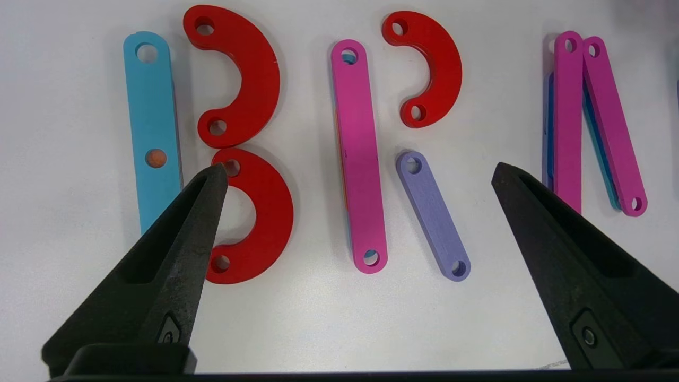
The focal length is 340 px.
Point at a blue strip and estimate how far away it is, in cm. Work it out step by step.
Position in the image: (151, 132)
Edge pixels: (131, 133), (177, 129)
Apparent span = sqrt((177 - 131)**2 + (133 - 129)**2) = 46 px
True span ~ 2.1 cm
Depth = focal length * true span / apparent span = 340 * 2.1 / 46 = 15.5 cm
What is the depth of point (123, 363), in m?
0.056
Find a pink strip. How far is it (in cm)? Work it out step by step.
Position in the image: (357, 154)
Edge pixels: (346, 39), (371, 273)
Apparent span = sqrt((371 - 346)**2 + (273 - 39)**2) = 235 px
True span ~ 13.3 cm
Depth = focal length * true span / apparent span = 340 * 13.3 / 235 = 19.2 cm
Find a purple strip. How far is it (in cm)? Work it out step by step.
Position in the image: (432, 211)
Edge pixels: (405, 150), (461, 280)
Apparent span = sqrt((461 - 405)**2 + (280 - 150)**2) = 142 px
True span ~ 8.9 cm
Depth = focal length * true span / apparent span = 340 * 8.9 / 142 = 21.3 cm
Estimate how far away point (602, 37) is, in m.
0.244
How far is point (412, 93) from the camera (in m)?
0.210
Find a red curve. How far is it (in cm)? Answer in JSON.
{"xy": [432, 63], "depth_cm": 20.7}
